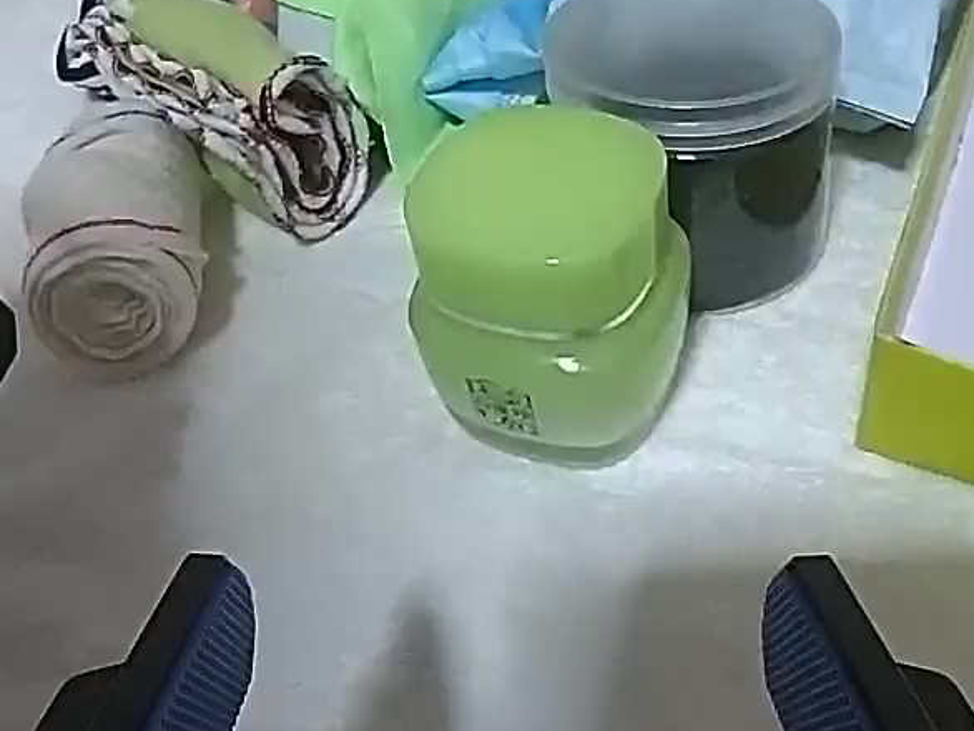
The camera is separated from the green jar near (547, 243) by 7.1 inches.
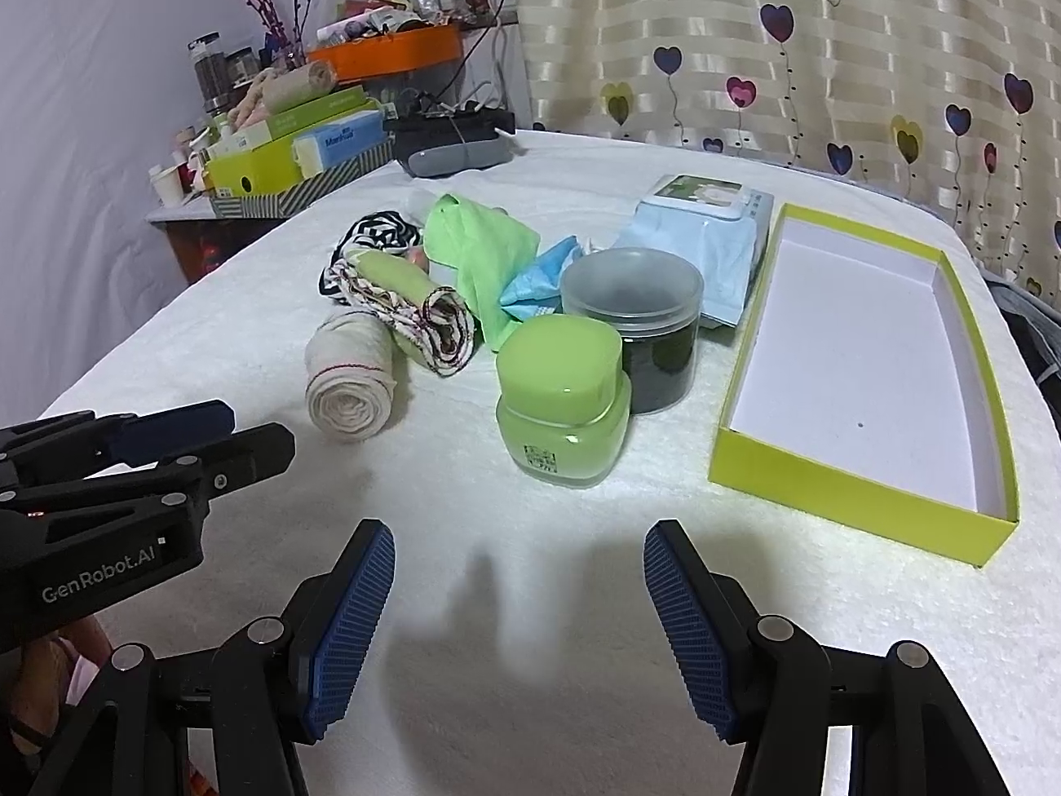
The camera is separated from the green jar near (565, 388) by 7.2 inches.
